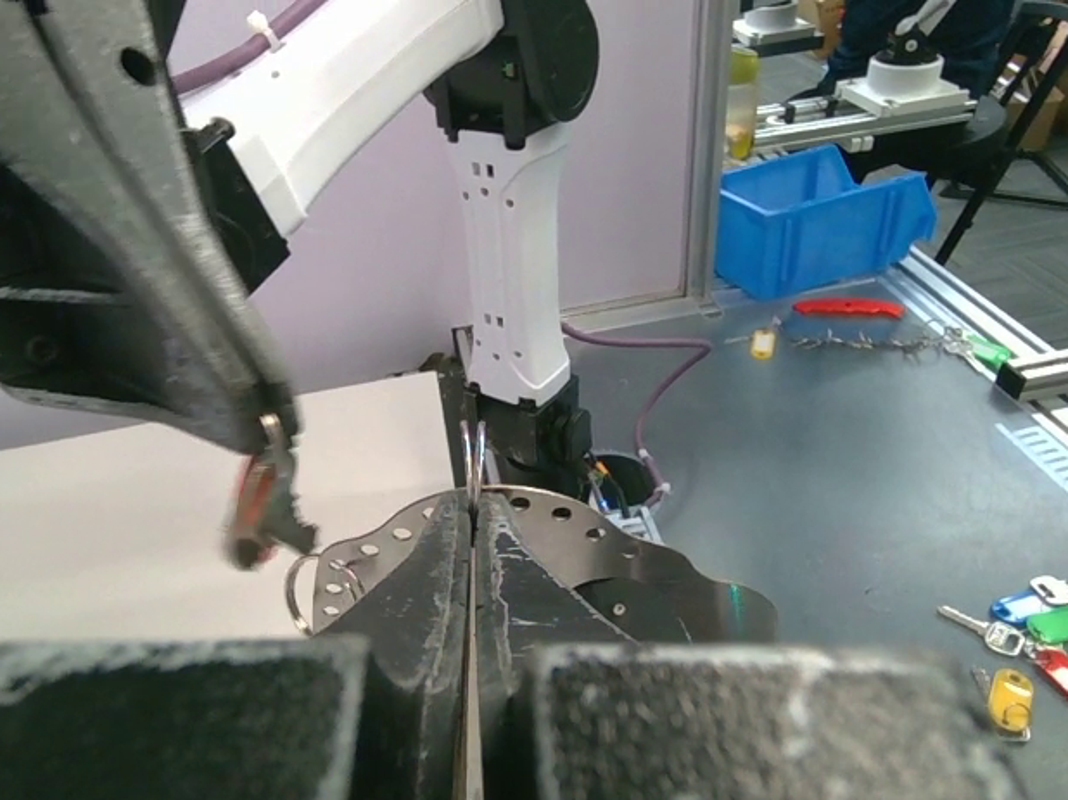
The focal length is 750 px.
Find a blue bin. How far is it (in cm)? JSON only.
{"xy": [816, 228], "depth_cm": 83.1}
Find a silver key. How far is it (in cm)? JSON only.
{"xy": [999, 634], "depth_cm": 51.4}
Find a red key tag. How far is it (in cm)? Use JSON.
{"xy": [1067, 674], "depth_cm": 48.5}
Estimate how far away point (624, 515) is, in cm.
64.2
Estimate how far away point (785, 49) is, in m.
1.520
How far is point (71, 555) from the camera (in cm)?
69.7
